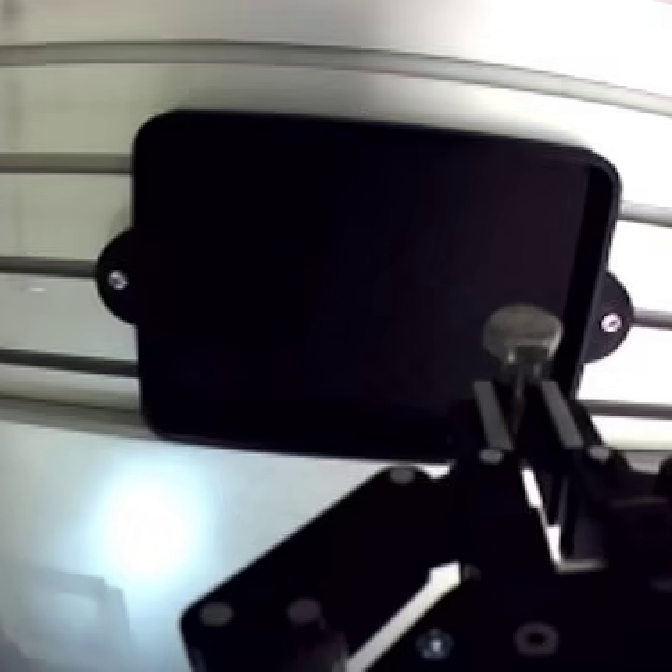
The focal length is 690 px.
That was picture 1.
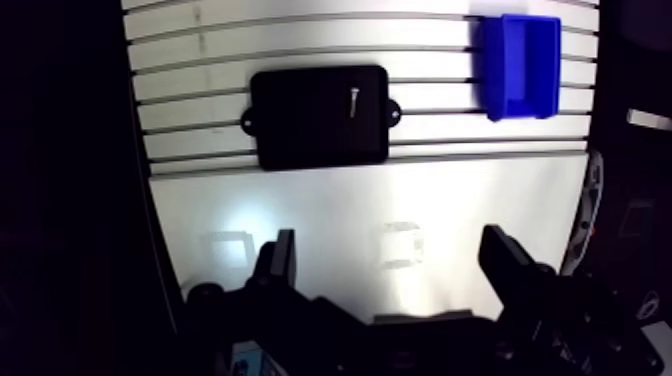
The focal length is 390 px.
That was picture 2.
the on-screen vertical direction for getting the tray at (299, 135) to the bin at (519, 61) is up
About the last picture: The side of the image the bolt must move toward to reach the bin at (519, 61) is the right.
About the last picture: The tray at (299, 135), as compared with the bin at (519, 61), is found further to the left in the image.
